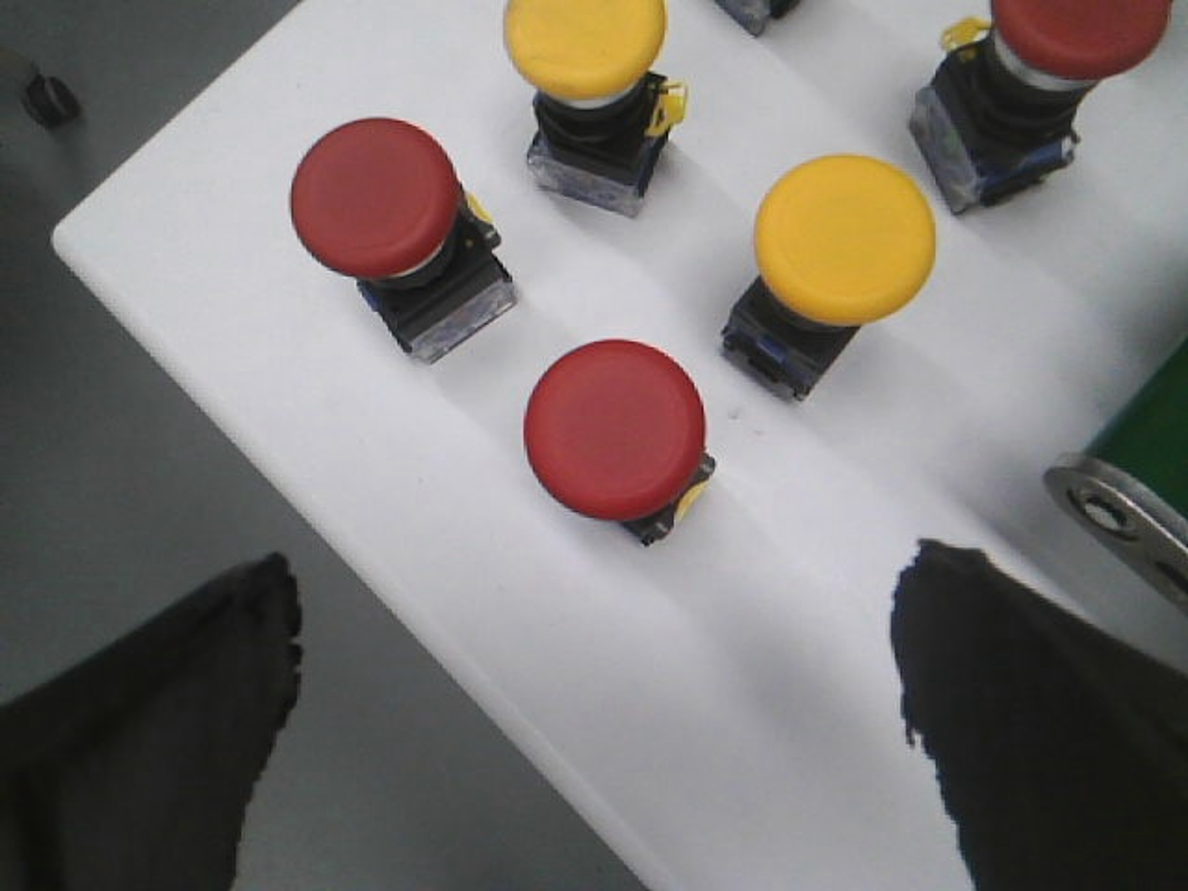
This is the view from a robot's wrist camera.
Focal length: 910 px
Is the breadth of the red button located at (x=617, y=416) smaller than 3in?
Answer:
yes
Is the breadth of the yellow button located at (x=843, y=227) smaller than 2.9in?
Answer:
yes
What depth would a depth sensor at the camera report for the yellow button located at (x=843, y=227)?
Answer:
Depth: 7.6in.
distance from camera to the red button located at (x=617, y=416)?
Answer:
The red button located at (x=617, y=416) sits about 7.4in away.
